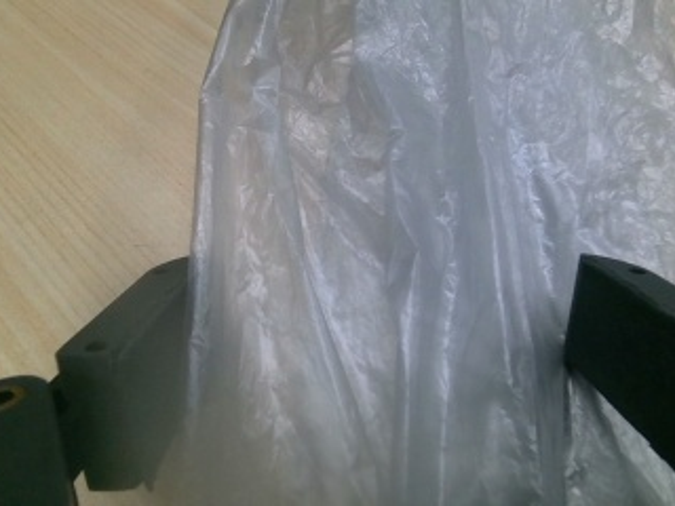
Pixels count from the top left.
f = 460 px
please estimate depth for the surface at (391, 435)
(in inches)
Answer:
3.2 in
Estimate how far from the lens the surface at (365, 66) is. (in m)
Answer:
0.128 m
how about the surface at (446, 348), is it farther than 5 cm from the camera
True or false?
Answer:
True
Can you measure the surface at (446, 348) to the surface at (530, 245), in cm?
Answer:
3.1 cm
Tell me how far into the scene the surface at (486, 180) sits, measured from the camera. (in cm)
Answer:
10.6 cm
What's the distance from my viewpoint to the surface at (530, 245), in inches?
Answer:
3.9 in
